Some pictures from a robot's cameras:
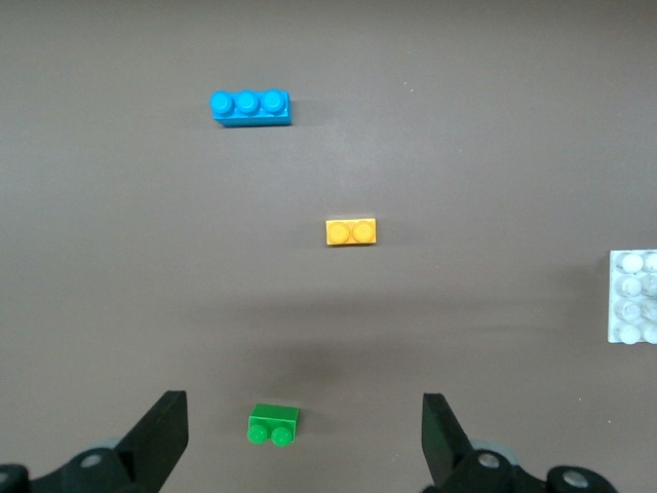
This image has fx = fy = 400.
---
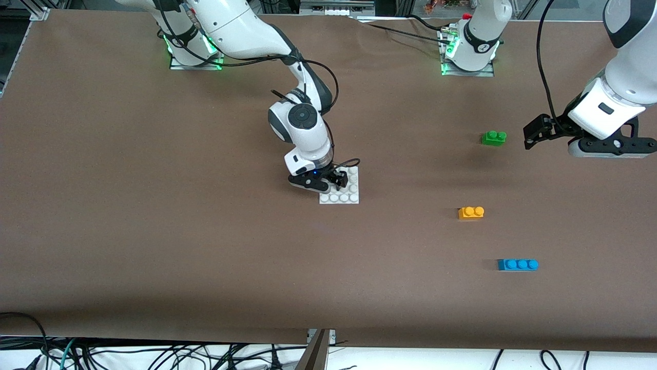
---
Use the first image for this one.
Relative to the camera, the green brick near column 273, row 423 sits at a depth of 52.6 centimetres.
